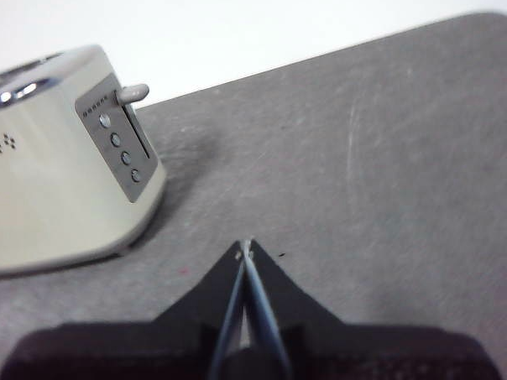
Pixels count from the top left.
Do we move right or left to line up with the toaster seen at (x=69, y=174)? The lateral correction needed for the toaster seen at (x=69, y=174) is to the left.
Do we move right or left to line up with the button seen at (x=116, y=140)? The lateral correction needed for the button seen at (x=116, y=140) is to the left.
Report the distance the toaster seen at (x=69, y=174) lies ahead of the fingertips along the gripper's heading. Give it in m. To be level with the toaster seen at (x=69, y=174), the gripper must still advance 0.202 m.
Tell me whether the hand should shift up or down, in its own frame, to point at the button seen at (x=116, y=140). In the gripper's own frame, the vertical direction toward the button seen at (x=116, y=140) is down.
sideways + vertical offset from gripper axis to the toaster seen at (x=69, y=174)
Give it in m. The alignment correction needed for the toaster seen at (x=69, y=174) in the end effector's frame is 0.152 m left and 0.043 m down.
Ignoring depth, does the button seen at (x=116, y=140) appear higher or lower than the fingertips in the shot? The button seen at (x=116, y=140) is higher in the shot.
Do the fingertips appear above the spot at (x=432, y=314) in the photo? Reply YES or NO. YES.
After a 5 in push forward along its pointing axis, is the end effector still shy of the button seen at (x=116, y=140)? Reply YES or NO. YES.
